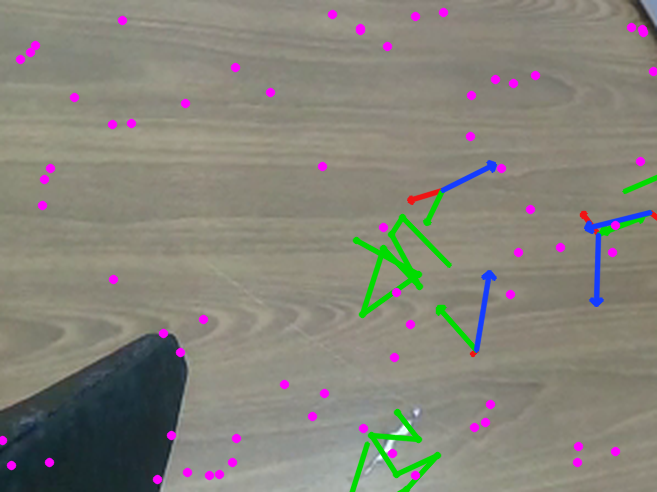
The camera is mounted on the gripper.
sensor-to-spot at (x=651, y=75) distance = 627 mm
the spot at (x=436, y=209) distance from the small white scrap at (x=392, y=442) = 146 mm
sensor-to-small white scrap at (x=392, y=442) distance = 494 mm
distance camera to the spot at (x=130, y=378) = 131 mm
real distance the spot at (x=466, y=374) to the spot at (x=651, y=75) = 284 mm
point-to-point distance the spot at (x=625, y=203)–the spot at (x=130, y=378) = 521 mm
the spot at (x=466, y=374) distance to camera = 519 mm
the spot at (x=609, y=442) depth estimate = 544 mm
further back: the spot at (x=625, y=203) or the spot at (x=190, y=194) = The spot at (x=625, y=203)
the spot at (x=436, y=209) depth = 536 mm
